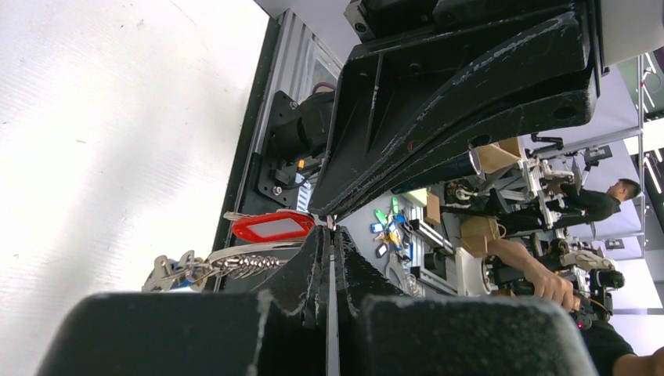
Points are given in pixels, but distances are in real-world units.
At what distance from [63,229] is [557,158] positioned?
174.82 inches

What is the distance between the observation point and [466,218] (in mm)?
3655

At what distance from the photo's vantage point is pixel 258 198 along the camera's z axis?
0.495m

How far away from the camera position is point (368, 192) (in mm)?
157

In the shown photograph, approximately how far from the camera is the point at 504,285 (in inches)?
39.66

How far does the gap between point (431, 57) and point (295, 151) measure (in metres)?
0.391

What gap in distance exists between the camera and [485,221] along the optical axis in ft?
11.487

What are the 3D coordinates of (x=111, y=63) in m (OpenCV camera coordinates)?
(-0.249, -0.140, 0.370)

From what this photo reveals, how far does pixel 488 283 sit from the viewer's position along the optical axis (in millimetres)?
1021

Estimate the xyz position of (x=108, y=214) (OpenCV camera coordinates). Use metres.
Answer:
(-0.227, 0.023, 0.335)

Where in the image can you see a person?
(599, 205)

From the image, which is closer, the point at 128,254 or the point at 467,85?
the point at 467,85

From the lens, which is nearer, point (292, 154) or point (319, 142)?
point (319, 142)

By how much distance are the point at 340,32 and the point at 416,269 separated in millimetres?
568

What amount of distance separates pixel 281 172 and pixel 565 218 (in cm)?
393.1

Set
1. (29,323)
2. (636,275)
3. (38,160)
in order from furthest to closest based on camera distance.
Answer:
(636,275) → (38,160) → (29,323)

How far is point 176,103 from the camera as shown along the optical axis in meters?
0.424

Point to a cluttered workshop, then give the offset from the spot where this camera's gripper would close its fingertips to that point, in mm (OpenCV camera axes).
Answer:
(501,196), offset (1561, 30, 3055)

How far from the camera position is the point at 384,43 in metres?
0.161
